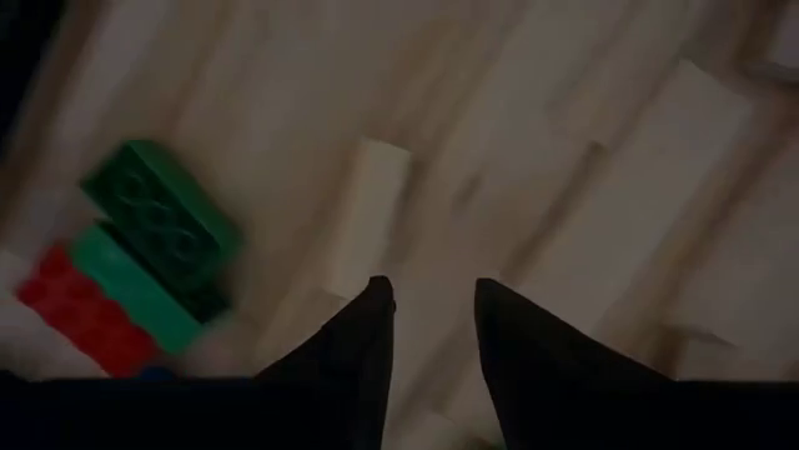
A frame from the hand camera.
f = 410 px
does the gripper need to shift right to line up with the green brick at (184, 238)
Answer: No
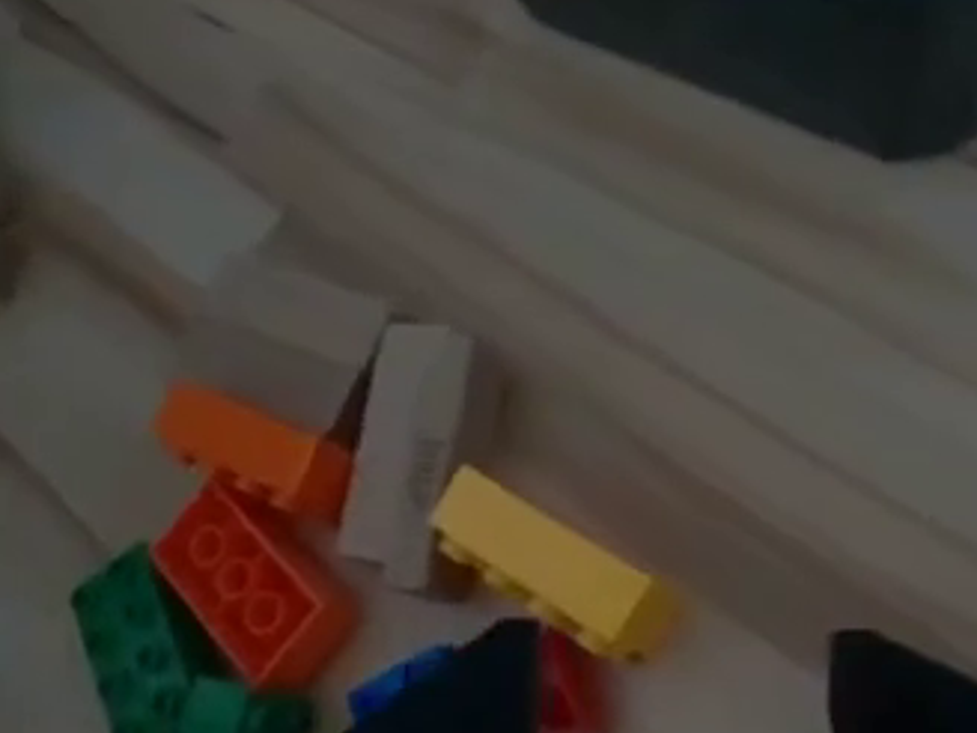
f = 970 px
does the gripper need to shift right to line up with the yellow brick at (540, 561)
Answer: No
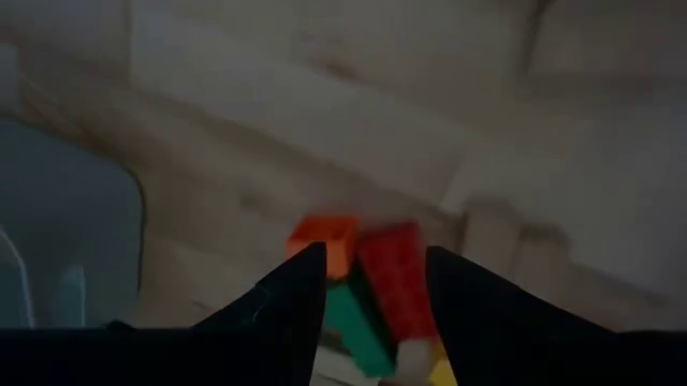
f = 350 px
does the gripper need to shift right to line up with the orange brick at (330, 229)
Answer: No
